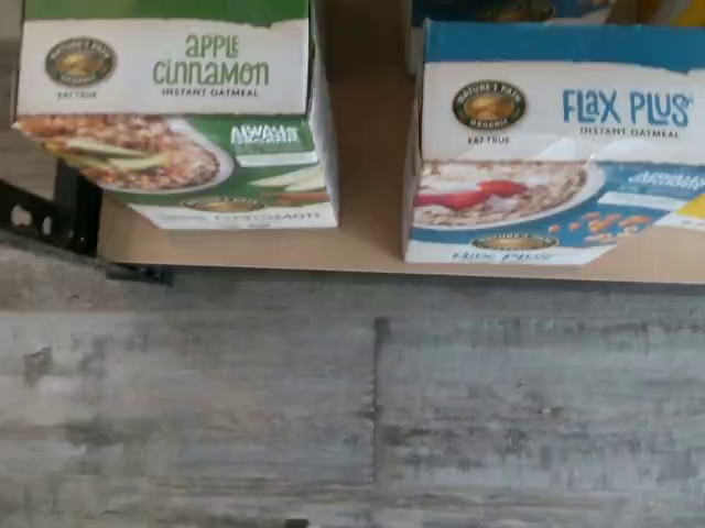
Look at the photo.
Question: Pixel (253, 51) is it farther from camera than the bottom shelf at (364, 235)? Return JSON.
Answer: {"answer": false}

